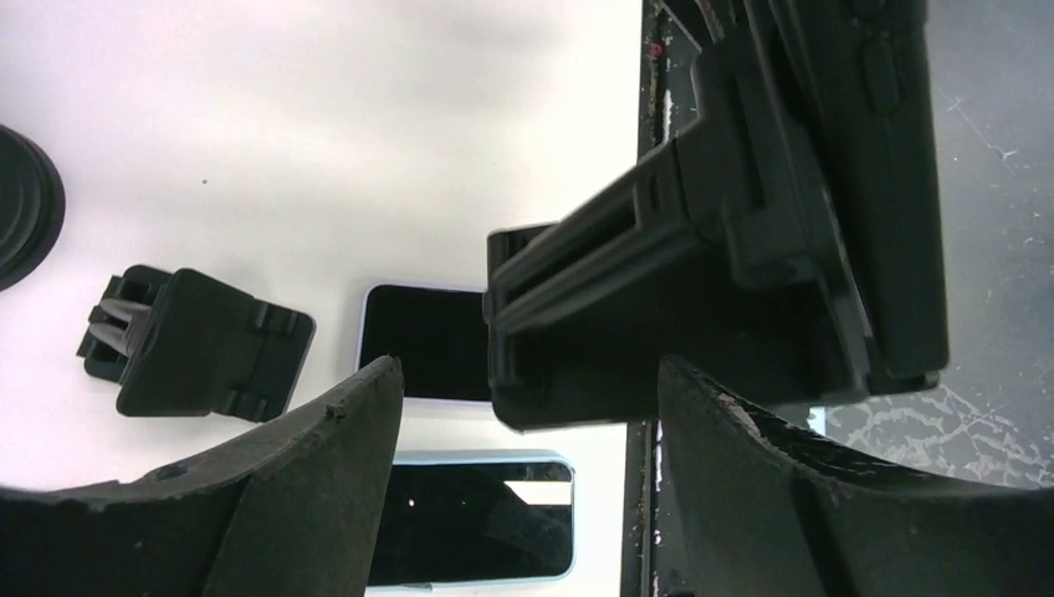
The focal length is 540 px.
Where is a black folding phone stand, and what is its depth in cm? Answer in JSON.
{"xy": [199, 347], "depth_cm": 26.2}
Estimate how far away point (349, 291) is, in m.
0.345
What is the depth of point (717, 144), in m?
0.088
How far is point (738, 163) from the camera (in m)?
0.085
